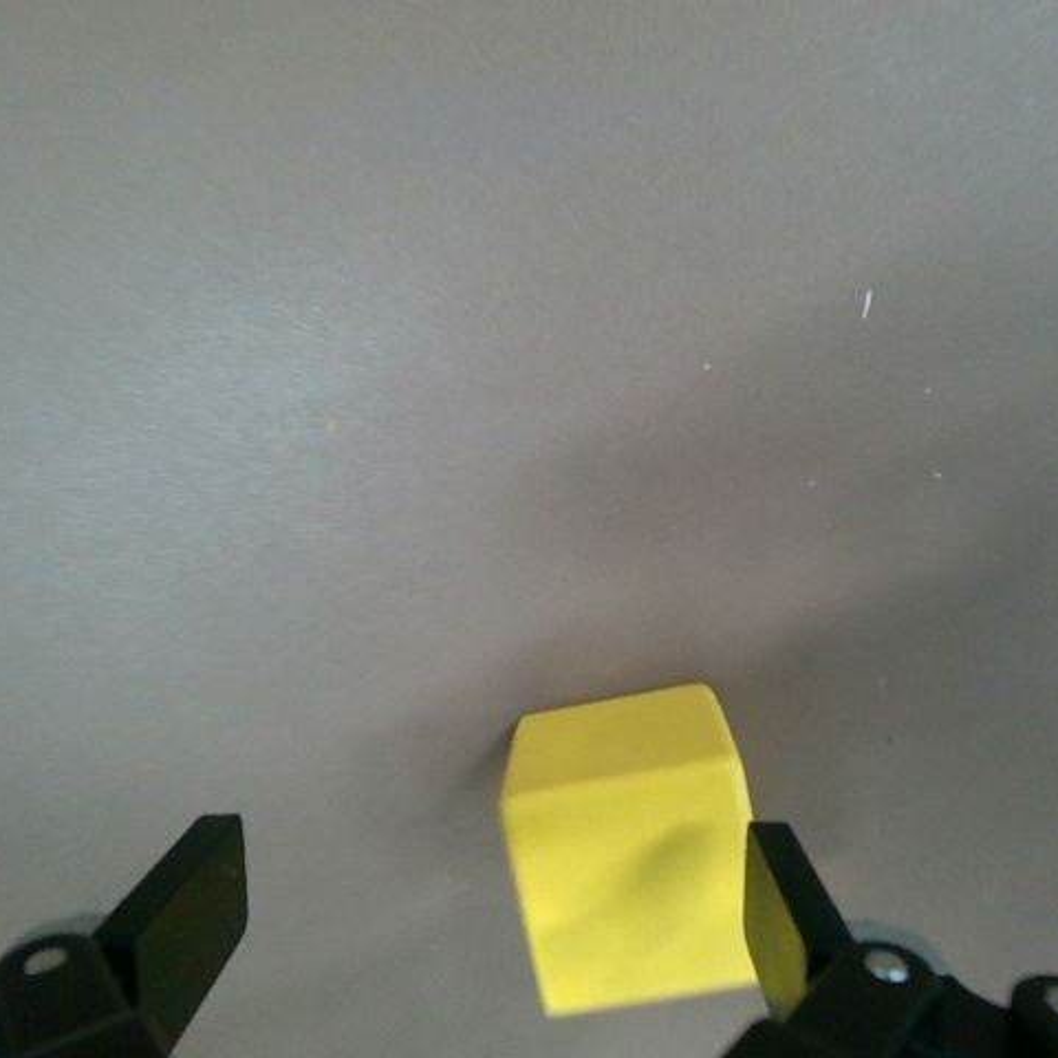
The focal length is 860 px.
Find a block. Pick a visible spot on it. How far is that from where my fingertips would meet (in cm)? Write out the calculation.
Where the fingertips would meet: at (502, 843), depth ≈ 16.4 cm
Block: at (624, 803), depth ≈ 17.0 cm
Ahead = object depth - fingertip depth = 17.0 - 16.4 = 0.6 cm
Right of the fingertips ≈ 2.4 cm
Down from the fingertips ≈ -0.6 cm
Straight-line distance = √(ahead² + right² + down²) = √(0.6² + 2.4² + (-0.6)²) = 2.5 cm
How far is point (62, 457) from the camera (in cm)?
21.2
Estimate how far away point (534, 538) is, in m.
0.211
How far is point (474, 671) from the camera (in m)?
0.216
